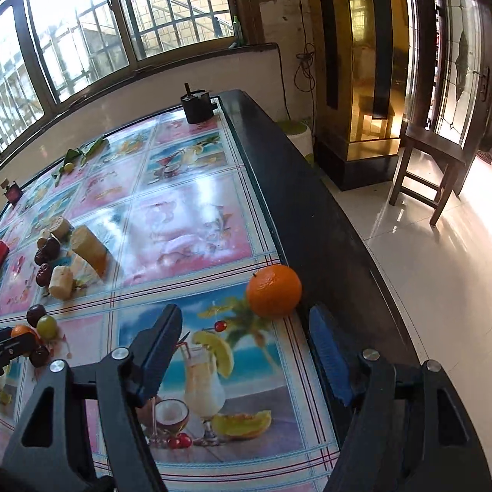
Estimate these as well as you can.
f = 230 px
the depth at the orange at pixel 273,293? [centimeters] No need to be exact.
Approx. 13 cm
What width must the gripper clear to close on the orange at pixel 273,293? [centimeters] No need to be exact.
Approx. 3 cm
